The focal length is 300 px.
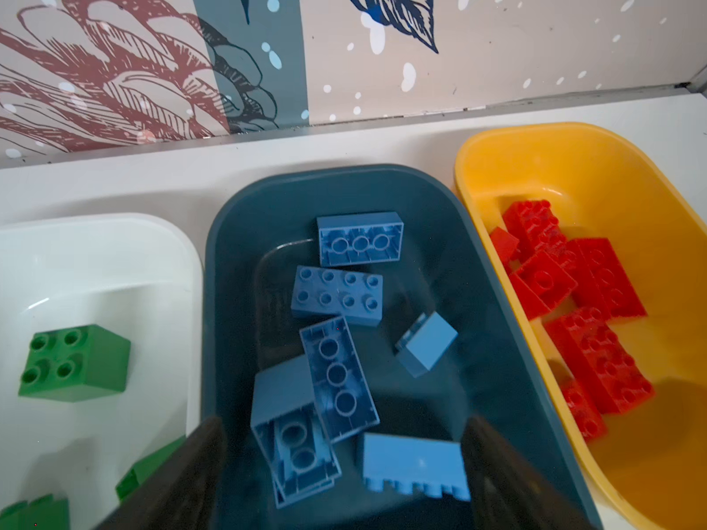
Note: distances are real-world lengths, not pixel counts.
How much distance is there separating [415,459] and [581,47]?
1.485ft

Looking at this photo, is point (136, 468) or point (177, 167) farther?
point (177, 167)

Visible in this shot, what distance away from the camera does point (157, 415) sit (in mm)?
184

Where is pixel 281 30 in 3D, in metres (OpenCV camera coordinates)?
(-0.065, -0.196, 0.259)

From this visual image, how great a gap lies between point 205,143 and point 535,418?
35.2 cm

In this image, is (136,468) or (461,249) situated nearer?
(136,468)

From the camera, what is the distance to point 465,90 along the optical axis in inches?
14.15

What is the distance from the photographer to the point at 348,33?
0.28 m

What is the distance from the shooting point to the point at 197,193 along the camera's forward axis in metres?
0.26

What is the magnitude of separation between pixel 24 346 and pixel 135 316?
6.9 cm

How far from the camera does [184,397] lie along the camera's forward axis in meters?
0.19

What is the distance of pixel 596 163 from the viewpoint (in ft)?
0.87

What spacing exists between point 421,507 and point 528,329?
116 millimetres

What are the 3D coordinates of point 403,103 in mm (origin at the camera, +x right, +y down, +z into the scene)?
(58, -178, 349)

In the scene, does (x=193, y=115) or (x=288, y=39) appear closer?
(x=288, y=39)

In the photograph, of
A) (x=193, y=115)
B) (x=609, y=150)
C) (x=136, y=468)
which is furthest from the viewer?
(x=193, y=115)

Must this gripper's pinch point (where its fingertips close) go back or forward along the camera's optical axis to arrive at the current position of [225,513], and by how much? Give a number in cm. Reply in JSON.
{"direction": "forward", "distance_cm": 3.0}

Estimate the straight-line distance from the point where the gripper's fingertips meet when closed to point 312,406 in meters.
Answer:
0.07

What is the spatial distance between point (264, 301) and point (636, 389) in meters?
0.26

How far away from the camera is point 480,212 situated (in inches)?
10.94

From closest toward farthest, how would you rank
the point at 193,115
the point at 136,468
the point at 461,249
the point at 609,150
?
1. the point at 136,468
2. the point at 461,249
3. the point at 609,150
4. the point at 193,115

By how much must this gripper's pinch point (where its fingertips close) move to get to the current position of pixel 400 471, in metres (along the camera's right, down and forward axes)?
(0.029, 0.053, 0.067)

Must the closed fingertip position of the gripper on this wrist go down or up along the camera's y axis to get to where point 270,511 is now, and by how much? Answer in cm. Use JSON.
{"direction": "down", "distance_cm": 8.1}

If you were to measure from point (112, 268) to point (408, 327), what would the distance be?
214 mm

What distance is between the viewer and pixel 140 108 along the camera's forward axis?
277 millimetres

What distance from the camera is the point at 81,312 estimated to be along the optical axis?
20.2cm

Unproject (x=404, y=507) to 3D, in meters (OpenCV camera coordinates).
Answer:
(0.030, 0.134, 0.180)
